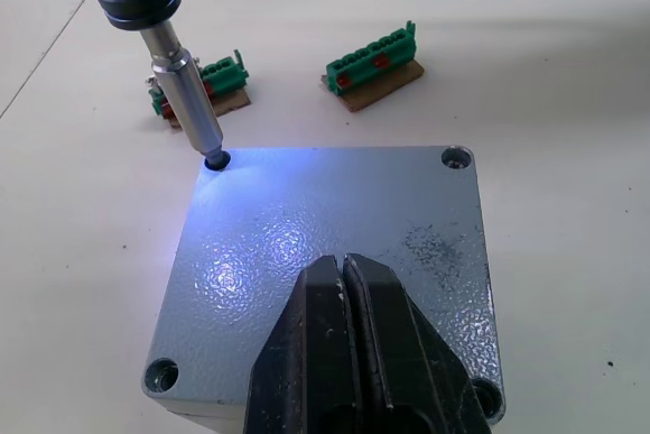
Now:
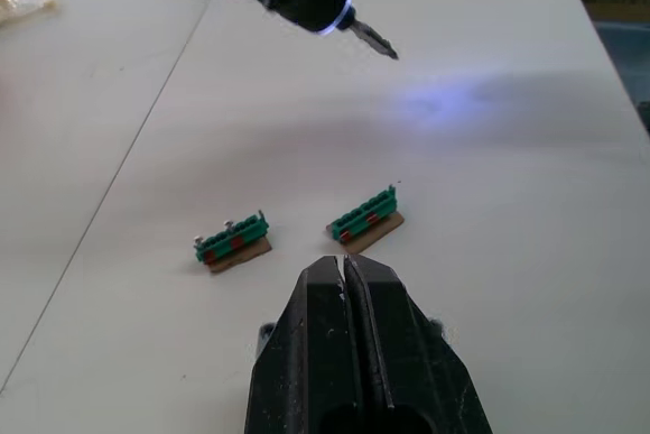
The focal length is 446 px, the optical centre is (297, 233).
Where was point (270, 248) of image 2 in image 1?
[249, 102]
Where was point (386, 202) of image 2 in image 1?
[401, 43]
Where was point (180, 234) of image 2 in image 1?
[138, 87]
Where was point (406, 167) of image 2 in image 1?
[429, 13]
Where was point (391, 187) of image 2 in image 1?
[410, 24]
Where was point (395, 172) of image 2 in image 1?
[415, 18]
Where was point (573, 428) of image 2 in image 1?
[641, 326]
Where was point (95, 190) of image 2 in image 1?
[39, 37]
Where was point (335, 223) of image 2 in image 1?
[332, 66]
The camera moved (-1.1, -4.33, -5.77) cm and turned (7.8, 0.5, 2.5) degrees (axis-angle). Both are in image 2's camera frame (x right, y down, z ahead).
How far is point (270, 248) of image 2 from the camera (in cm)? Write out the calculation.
Same point in image 1: (249, 102)
Lens distortion: small
Without the rotation = (249, 102) rotated by (-7.8, -0.5, -2.5) degrees = (242, 168)
Parallax in y = 168 - 248 = -80 px
Pixels from centre = 168 - 233 = -65 px
Depth = (focal length * move down - pixels from centre * move ahead) / parallax = (446 * (-4.33) - (-65) * (-5.77)) / (-80) = (-1931.18 - 375.05) / (-80) = -2306.23 / (-80) = 28.8 cm
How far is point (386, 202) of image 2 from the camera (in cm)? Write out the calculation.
Same point in image 1: (401, 43)
Lens distortion: small
Without the rotation = (401, 43) rotated by (-7.8, -0.5, -2.5) degrees = (385, 107)
Parallax in y = 107 - 202 = -95 px
Pixels from centre = 107 - 233 = -126 px
Depth = (focal length * move down - pixels from centre * move ahead) / parallax = (446 * (-4.33) - (-126) * (-5.77)) / (-95) = (-1931.18 - 727.02) / (-95) = -2658.2 / (-95) = 28.0 cm
